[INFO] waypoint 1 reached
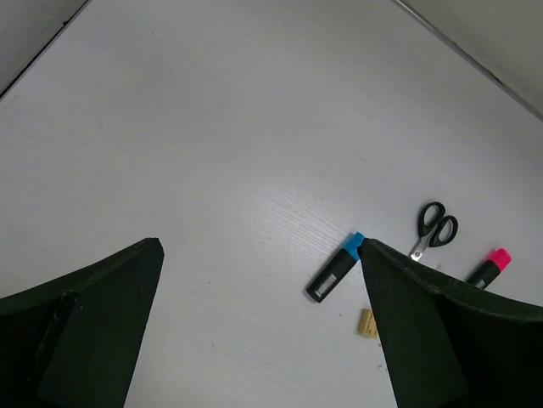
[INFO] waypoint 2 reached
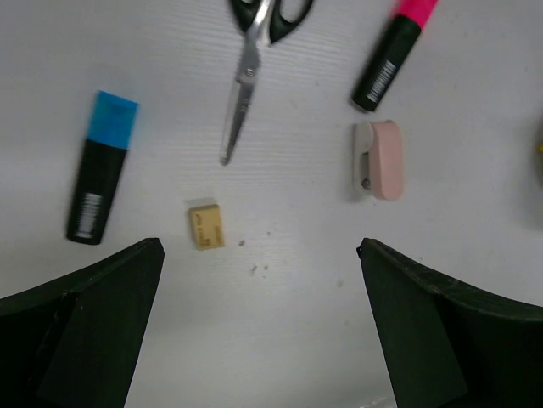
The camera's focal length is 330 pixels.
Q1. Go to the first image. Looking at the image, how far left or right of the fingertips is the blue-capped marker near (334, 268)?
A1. 8.3cm right

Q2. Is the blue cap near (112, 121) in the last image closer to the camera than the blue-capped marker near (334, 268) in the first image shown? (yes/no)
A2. yes

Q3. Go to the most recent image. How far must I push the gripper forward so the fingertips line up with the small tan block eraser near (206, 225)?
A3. 6.9cm

